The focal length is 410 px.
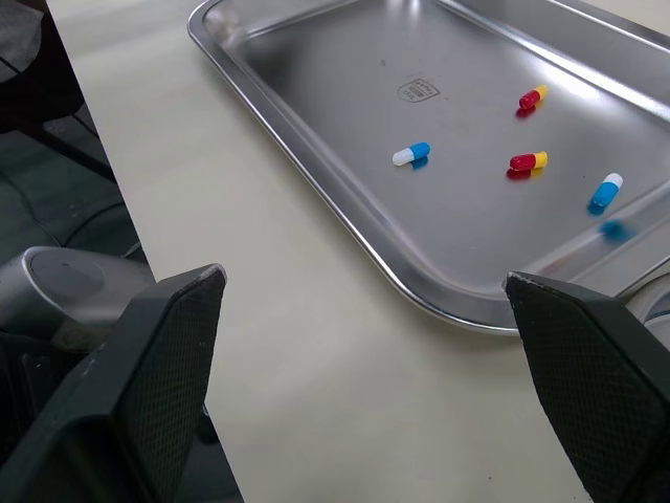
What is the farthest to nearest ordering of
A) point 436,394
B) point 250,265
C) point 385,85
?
point 385,85, point 250,265, point 436,394

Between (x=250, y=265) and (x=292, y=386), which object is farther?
(x=250, y=265)

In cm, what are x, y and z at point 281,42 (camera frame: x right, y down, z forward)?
(-4.0, -15.2, 29.3)

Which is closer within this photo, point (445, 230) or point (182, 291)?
point (182, 291)

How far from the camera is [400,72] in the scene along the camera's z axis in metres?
0.262

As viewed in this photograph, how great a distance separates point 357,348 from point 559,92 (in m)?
0.197

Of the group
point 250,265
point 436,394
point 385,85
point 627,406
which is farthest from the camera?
point 385,85

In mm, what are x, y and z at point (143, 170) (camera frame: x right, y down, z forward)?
(-108, -47, 228)

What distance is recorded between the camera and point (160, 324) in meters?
0.066

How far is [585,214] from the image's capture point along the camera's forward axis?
185mm

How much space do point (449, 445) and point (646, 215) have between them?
0.139 m

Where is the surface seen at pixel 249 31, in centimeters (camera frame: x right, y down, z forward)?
(-6.4, -16.3, 29.9)

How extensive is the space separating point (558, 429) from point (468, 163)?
15.4 centimetres

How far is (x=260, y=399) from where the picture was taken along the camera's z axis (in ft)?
0.484

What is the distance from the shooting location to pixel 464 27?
11.38 inches

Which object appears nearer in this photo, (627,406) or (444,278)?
(627,406)

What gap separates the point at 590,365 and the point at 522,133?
0.181 meters

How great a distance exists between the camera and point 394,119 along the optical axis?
23.4 cm

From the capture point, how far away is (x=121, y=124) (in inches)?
10.09

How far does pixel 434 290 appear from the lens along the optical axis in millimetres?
139

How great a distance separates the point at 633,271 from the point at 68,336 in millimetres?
366

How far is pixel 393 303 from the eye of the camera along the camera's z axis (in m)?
0.165

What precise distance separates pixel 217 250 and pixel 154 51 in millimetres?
209
